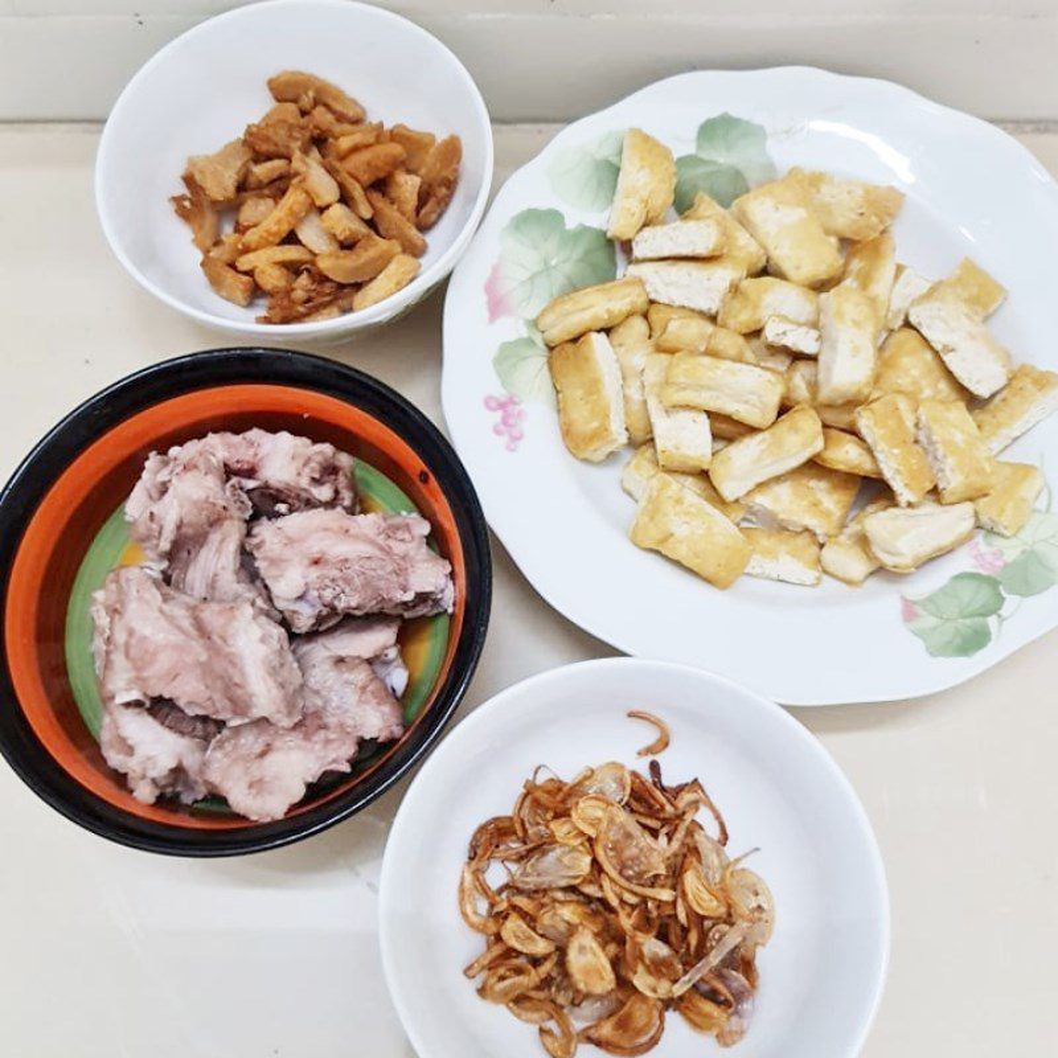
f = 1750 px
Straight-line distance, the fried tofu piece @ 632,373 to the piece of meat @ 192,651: 19.1cm.
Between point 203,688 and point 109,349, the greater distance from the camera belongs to point 109,349.
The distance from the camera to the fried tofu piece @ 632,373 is 64.2cm.
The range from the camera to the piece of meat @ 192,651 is 56.6cm.
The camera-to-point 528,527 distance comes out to 61.1cm.
